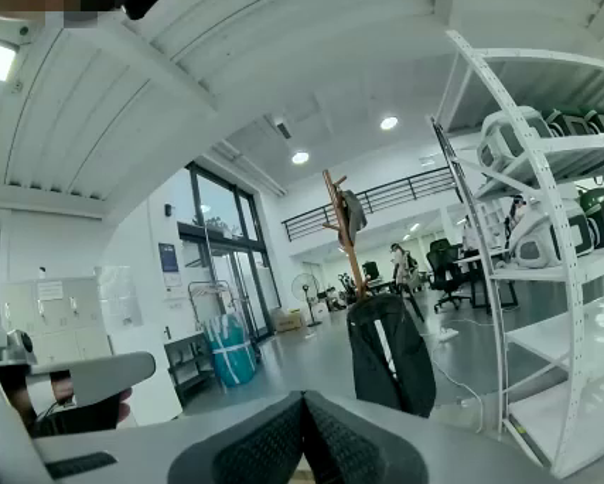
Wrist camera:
<question>What is the depth value of the surface at column 236, row 228?</question>
<answer>about 550 cm</answer>
<question>Tell me the distance from the viewpoint to the surface at column 228, row 254.</question>
<answer>about 482 cm</answer>
<question>When you look at this photo, can you tell me which of the two, the surface at column 422, row 244 or the surface at column 323, row 98, is positioned farther away from the camera that took it?</question>
<answer>the surface at column 422, row 244</answer>
